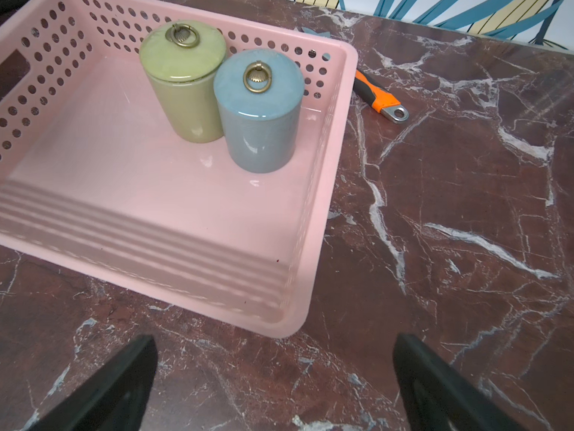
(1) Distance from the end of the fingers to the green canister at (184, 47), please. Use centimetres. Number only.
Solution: 23.0
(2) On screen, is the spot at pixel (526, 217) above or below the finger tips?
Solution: above
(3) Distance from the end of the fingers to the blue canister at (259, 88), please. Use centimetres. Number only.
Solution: 17.8
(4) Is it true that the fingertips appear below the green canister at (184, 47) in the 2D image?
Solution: yes
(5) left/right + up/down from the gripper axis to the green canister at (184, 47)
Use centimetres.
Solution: 8.0 to the left; 10.2 up
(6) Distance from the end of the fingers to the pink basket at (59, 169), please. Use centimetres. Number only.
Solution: 30.9
